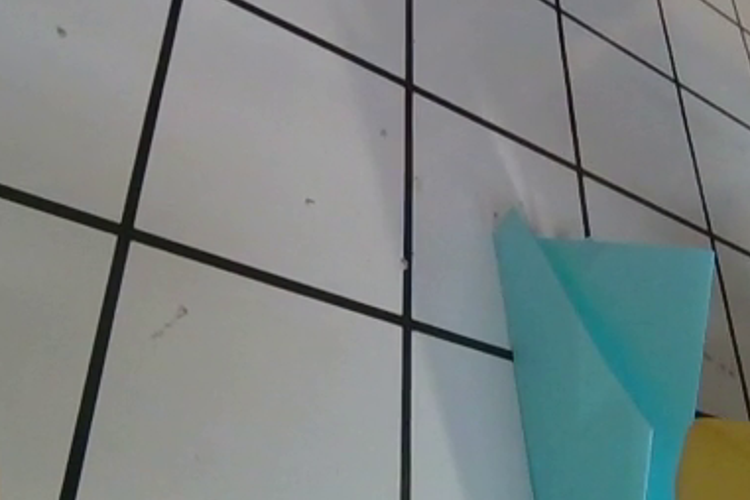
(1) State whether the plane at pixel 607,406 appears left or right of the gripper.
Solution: right
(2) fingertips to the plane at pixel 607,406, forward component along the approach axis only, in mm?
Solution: 121
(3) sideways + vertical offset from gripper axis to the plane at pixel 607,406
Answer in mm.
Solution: right: 89, down: 105
